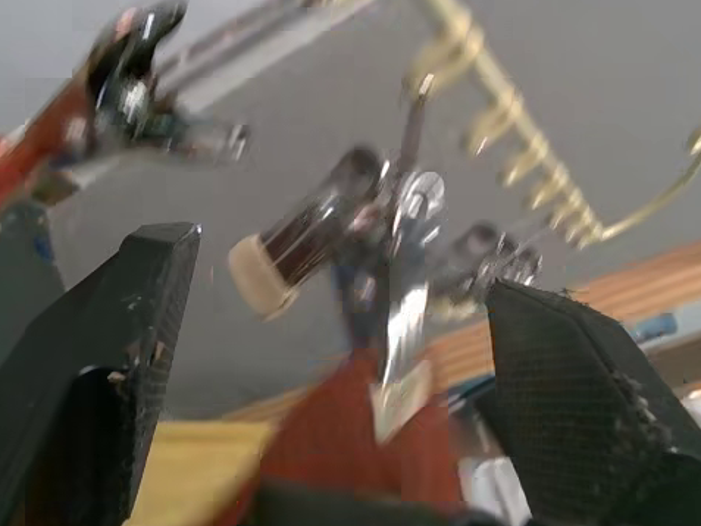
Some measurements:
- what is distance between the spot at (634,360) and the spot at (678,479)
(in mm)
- Estimated: 17 mm.
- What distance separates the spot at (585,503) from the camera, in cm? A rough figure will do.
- The camera is 8 cm from the spot at (585,503).
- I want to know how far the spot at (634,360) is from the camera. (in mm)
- Roughly 80 mm.
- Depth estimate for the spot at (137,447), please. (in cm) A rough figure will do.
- Roughly 7 cm from the viewpoint.
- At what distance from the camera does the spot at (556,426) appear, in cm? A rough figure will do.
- Close to 8 cm.
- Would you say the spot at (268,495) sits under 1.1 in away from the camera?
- no
